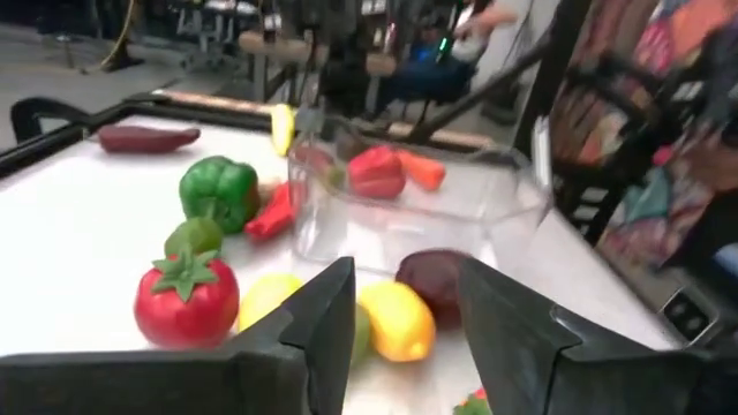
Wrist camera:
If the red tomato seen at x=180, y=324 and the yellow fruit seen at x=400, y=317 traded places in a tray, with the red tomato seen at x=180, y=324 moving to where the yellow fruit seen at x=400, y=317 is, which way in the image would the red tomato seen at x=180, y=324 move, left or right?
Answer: Right.
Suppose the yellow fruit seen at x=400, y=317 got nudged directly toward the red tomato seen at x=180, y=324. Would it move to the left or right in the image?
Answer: Left.
